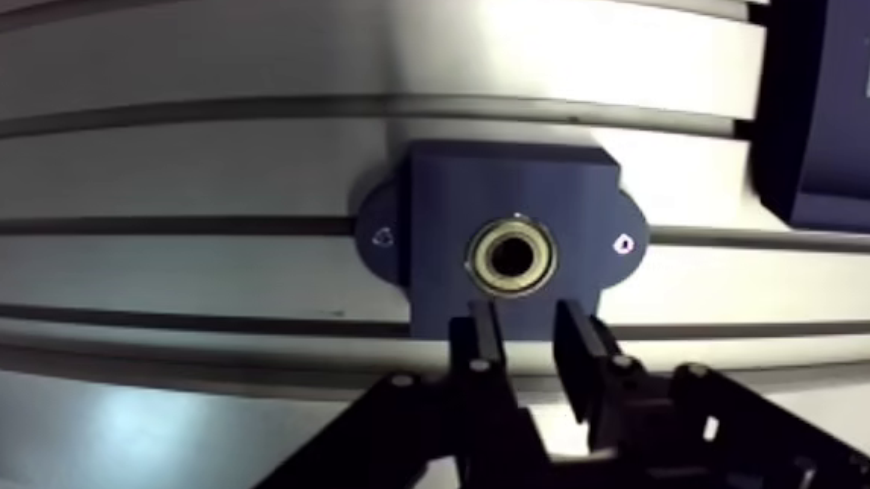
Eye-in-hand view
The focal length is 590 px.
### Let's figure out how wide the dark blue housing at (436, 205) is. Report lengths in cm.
It's about 6.6 cm across.

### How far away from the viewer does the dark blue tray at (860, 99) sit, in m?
Approximately 0.195 m.

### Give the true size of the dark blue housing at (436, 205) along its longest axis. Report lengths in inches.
About 4.7 in.

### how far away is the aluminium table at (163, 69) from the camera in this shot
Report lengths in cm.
20.4 cm or so.

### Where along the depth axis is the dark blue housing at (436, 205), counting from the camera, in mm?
Its depth is about 204 mm.

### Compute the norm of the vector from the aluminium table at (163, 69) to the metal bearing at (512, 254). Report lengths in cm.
Roughly 15.4 cm.

